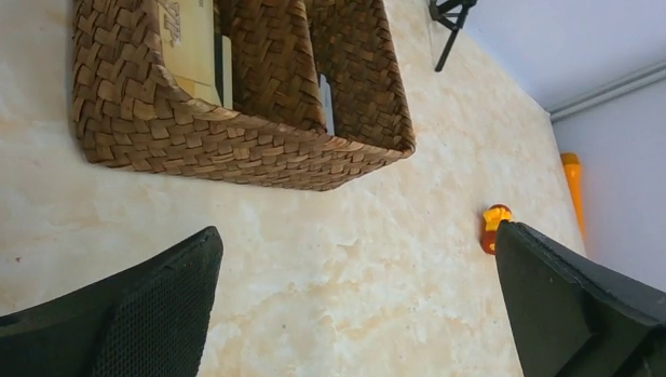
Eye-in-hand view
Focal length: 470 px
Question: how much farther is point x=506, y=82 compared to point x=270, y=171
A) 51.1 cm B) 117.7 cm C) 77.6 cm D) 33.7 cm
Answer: A)

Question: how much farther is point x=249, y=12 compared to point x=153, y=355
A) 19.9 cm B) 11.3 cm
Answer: A)

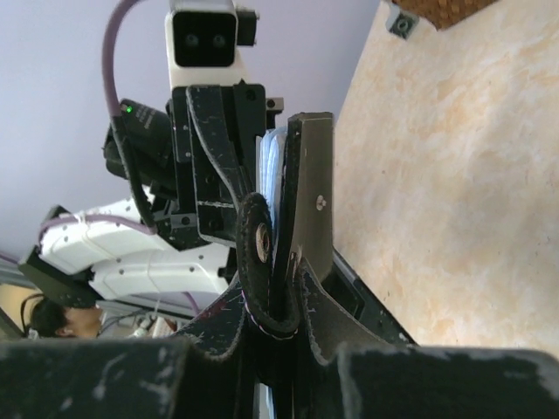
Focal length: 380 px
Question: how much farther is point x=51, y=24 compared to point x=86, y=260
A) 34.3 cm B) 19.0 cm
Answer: B)

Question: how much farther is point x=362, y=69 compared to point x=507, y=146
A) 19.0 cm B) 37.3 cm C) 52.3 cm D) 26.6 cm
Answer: B)

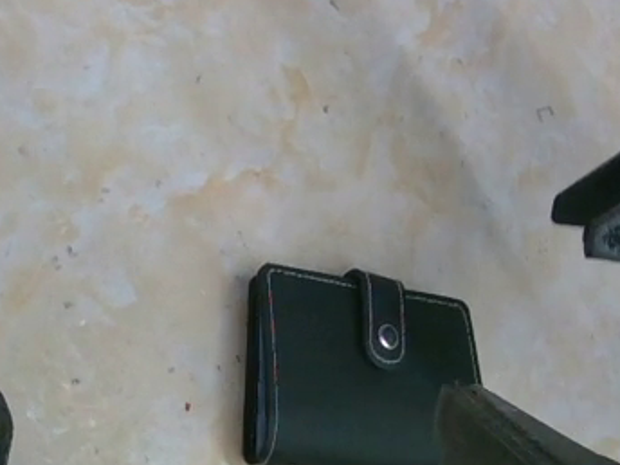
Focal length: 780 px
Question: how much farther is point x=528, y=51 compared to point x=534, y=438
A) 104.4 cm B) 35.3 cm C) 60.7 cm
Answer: B)

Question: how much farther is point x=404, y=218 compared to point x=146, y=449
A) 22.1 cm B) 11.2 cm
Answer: B)

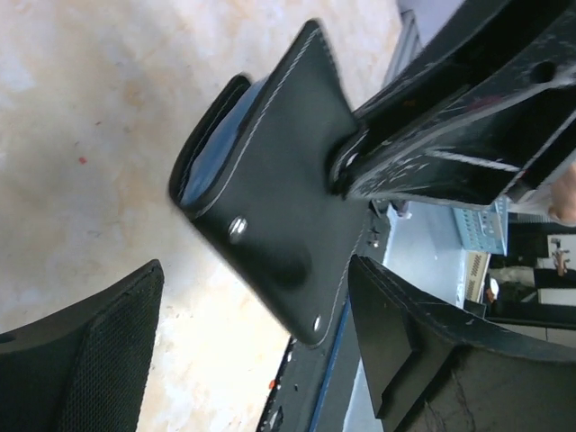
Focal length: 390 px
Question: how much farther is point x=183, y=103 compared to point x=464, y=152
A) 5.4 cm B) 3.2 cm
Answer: A)

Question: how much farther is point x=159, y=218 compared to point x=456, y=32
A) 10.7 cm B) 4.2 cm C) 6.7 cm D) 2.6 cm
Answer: B)

